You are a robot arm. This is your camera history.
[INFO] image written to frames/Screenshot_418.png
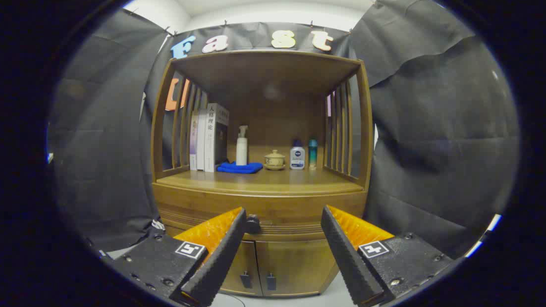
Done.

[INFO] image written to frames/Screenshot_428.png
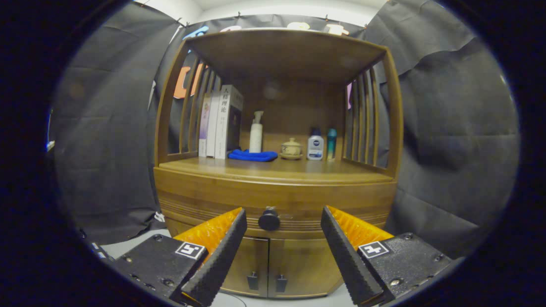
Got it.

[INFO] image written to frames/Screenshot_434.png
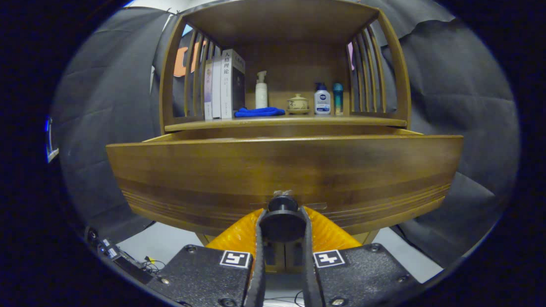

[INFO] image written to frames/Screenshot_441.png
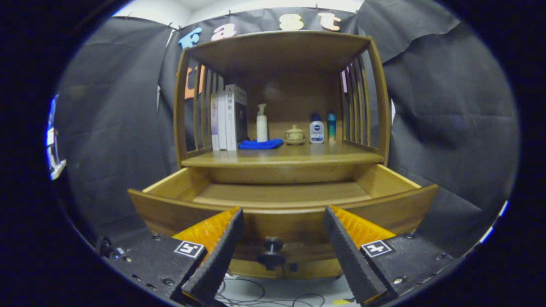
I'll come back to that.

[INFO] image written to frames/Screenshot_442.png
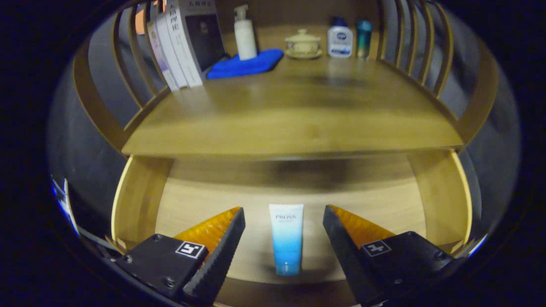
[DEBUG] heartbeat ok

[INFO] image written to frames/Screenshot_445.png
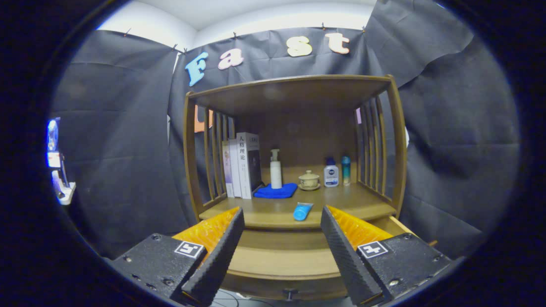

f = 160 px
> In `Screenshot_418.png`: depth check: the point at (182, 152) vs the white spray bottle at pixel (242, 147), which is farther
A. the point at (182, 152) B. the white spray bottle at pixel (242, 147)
B.
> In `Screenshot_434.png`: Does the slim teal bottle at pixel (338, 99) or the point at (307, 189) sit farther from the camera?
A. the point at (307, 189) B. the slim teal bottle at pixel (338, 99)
B.
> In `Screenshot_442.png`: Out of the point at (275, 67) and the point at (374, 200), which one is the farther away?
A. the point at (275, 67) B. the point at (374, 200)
A.
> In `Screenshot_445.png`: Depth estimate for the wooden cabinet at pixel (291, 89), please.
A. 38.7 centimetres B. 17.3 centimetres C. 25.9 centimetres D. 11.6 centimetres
A.
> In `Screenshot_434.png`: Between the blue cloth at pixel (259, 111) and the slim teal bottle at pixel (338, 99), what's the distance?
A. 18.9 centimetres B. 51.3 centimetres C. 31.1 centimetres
C.
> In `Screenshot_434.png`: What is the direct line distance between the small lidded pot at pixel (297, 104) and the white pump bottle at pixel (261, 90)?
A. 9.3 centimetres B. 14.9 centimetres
B.
